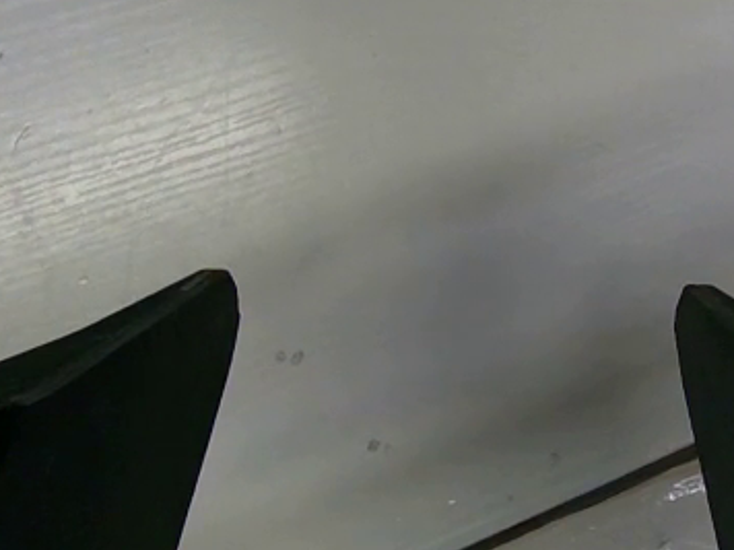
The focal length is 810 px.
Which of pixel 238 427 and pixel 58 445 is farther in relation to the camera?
pixel 238 427

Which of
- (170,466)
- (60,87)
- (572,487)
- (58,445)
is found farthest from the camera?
(572,487)

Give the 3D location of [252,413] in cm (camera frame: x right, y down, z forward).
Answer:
(-3.5, 4.3, 26.9)

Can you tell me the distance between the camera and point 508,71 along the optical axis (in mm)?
261

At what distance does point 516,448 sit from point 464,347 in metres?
0.039

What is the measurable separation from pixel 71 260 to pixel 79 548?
17.0cm

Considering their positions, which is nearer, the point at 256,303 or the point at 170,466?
the point at 170,466

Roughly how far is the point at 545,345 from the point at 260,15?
0.465 ft

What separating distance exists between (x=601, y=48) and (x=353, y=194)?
0.097 m

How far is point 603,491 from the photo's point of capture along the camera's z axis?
279mm

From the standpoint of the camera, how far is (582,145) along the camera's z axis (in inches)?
10.43

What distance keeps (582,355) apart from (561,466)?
0.039 metres

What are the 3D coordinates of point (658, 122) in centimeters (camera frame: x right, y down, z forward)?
(10.0, -5.2, 26.5)

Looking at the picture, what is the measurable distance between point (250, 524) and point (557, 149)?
0.157 meters

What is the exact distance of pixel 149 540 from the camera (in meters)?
0.125

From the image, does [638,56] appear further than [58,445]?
Yes

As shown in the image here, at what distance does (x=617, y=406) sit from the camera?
275 mm

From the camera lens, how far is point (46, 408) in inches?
3.76

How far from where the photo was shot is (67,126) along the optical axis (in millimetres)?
256

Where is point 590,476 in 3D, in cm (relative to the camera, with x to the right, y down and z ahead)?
(7.7, 7.0, 27.8)

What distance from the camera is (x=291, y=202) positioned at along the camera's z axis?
262 mm

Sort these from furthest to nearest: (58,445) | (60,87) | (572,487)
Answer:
1. (572,487)
2. (60,87)
3. (58,445)

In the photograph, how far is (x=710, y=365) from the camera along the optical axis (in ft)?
0.405
